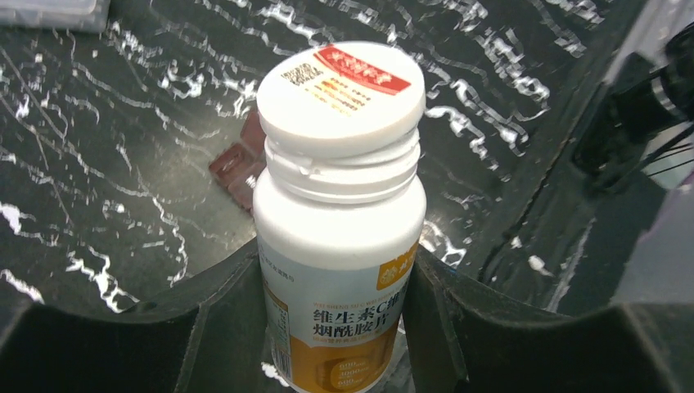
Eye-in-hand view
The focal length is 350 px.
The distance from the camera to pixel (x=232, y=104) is 35.6 cm.
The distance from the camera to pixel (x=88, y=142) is 32.4 cm.
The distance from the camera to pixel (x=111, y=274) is 29.8 cm.
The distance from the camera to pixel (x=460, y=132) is 39.1 cm.
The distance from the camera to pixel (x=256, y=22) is 38.6 cm.
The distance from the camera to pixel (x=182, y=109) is 34.7 cm.
